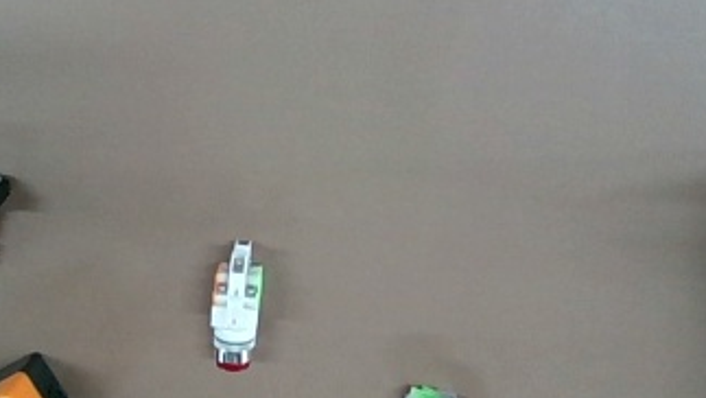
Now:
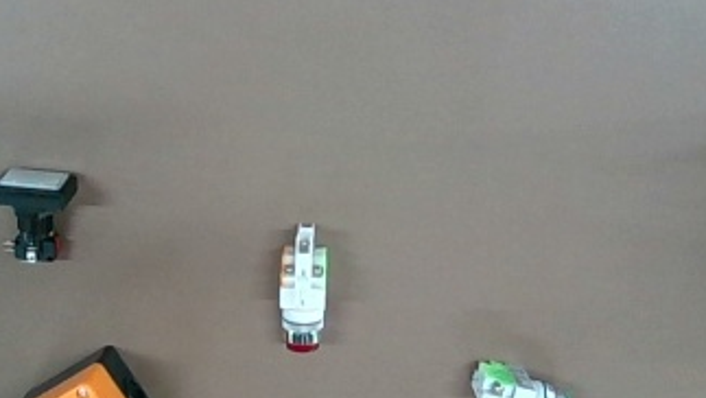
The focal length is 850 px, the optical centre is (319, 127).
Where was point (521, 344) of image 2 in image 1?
[454, 371]
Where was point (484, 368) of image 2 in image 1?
[415, 393]
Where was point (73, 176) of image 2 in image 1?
[5, 179]
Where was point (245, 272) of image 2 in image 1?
[178, 285]
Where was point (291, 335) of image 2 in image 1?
[222, 354]
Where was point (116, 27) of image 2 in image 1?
[56, 29]
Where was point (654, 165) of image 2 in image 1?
[597, 200]
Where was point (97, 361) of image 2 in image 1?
[21, 370]
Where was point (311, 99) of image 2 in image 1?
[254, 115]
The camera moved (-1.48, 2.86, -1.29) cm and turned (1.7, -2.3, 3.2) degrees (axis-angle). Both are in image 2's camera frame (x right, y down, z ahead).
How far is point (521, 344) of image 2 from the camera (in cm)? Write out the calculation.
In image 1: (454, 371)
Lens distortion: small
Without the rotation = (454, 371) rotated by (-1.7, 2.3, -3.2) degrees = (505, 391)
Parallax in y = 391 - 344 = 47 px
Pixels from centre = 391 - 127 = 264 px
Depth = (focal length * move down - pixels from centre * move ahead) / parallax = (850 * 2.86 - 264 * (-1.29)) / 47 = (2431 - (-340.56)) / 47 = 2771.56 / 47 = 59.0 cm
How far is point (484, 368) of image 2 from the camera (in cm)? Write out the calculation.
In image 1: (415, 393)
Lens distortion: small
Without the rotation = (415, 393) rotated by (-1.7, 2.3, -3.2) degrees = (467, 416)
Parallax in y = 416 - 368 = 48 px
Pixels from centre = 416 - 127 = 289 px
Depth = (focal length * move down - pixels from centre * move ahead) / parallax = (850 * 2.86 - 289 * (-1.29)) / 48 = (2431 - (-372.81)) / 48 = 2803.81 / 48 = 58.4 cm
